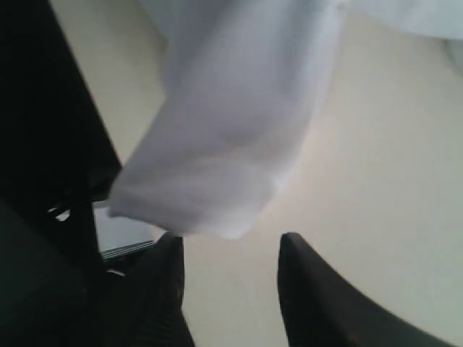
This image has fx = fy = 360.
The shirt @ column 231, row 137 — how far ahead of the fingertips along the approach axis?
approx. 6.8 cm
Is the gripper's aim off the shirt @ column 231, row 137 by no more than 0.9 cm?
no
